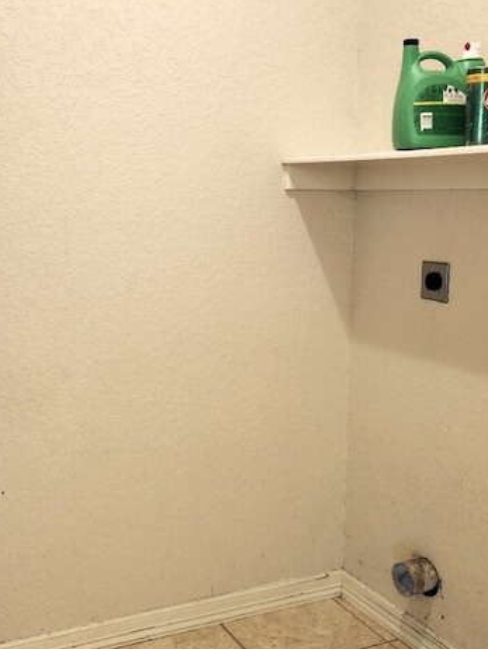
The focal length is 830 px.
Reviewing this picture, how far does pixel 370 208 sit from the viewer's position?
2.26 m

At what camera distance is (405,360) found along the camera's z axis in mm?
2166

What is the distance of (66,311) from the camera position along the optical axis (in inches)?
77.6

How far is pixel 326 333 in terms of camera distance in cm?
234

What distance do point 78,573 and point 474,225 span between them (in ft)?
4.19

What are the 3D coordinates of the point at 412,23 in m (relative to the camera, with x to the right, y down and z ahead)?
(0.42, -0.75, 2.07)

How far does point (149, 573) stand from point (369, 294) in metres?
0.94

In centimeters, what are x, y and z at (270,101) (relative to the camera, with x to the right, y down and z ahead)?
(7, -58, 215)

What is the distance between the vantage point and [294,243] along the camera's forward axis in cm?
225

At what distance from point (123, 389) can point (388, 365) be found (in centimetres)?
71

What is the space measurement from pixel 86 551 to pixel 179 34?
1298mm

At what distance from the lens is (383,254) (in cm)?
223

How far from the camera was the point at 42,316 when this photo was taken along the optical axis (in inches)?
76.6

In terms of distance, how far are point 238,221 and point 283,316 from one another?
296 mm

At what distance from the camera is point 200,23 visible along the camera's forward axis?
2024 mm

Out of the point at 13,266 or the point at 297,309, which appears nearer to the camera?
the point at 13,266

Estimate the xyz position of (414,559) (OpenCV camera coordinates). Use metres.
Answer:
(0.43, 0.59, 2.14)

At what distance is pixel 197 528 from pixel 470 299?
92 centimetres

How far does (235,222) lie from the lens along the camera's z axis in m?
2.15
